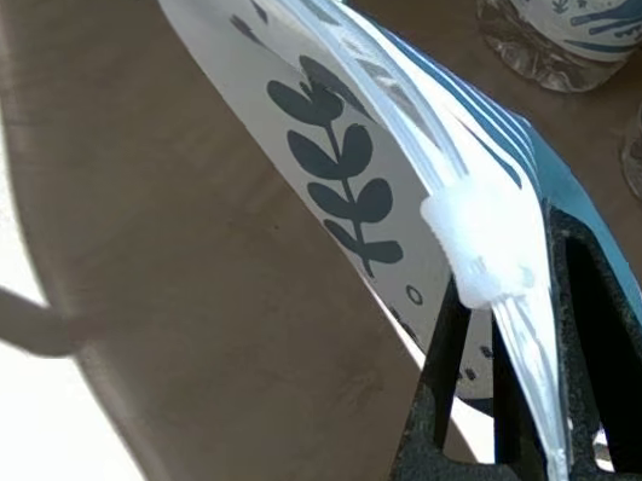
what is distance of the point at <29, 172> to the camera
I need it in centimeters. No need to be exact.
Looks like 22 centimeters.
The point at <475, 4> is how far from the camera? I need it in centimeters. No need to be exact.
Estimated at 33 centimeters.
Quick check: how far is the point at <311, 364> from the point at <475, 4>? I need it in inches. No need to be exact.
Straight line: 8 inches.
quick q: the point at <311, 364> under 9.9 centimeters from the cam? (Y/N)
N
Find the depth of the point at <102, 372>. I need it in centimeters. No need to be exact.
I'd say 20 centimeters.
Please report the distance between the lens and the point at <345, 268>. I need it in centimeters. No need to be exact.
Approximately 24 centimeters.
